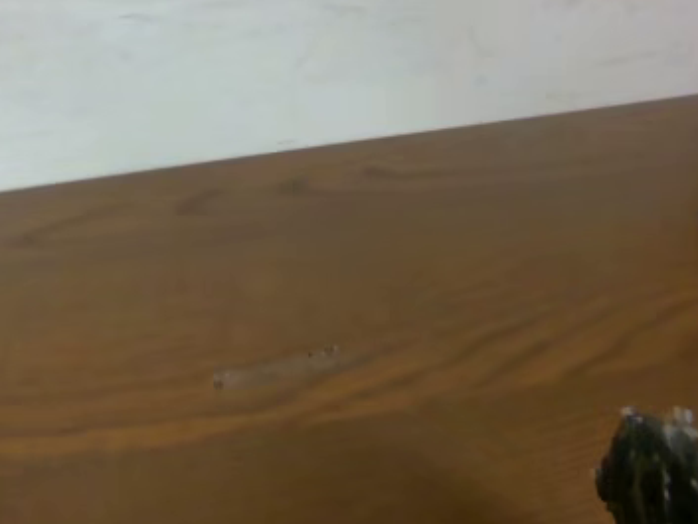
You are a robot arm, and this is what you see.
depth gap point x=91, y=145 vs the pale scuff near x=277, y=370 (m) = 0.213
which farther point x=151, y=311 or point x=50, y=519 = point x=151, y=311
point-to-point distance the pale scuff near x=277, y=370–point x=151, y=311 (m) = 0.105
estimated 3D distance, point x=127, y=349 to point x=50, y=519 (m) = 0.117
